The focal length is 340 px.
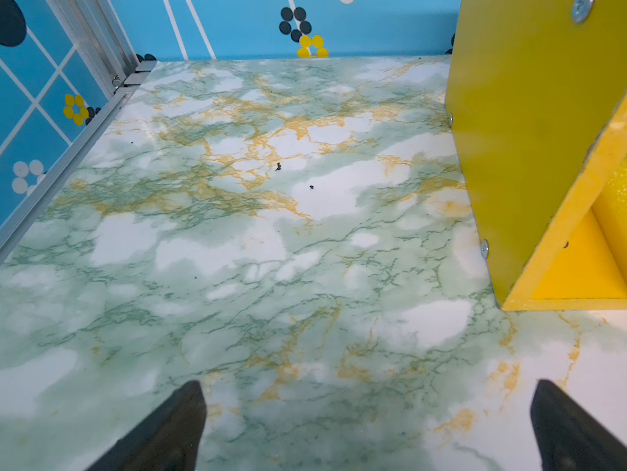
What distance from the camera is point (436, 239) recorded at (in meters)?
0.216

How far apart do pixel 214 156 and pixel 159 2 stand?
24.2 centimetres

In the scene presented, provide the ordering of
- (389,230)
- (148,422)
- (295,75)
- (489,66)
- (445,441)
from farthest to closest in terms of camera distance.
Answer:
(295,75), (389,230), (489,66), (445,441), (148,422)

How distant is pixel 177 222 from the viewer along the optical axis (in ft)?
0.842

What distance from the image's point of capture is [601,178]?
10.5 cm

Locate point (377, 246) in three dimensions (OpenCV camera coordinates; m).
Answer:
(0.044, 0.006, 0.219)

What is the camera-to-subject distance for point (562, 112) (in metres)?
0.112

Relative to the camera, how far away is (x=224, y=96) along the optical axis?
34.8 centimetres

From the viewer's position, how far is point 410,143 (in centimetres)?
27.2

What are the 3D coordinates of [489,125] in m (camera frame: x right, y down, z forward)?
(0.106, -0.062, 0.185)

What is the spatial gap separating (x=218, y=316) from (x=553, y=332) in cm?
18.9

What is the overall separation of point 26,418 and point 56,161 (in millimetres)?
256

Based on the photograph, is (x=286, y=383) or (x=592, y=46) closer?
(x=592, y=46)

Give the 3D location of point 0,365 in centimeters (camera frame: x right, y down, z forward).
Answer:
(-16.5, 6.4, 21.3)

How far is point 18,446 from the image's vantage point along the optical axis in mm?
188

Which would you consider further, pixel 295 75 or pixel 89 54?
pixel 89 54

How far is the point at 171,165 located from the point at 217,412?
0.629 ft

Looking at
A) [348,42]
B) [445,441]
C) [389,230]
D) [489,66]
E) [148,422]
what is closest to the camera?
[148,422]

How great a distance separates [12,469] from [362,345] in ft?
0.547

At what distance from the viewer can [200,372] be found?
193mm

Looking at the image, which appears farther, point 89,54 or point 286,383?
point 89,54

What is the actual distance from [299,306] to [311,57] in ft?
1.096

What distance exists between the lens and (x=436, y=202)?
0.765 feet
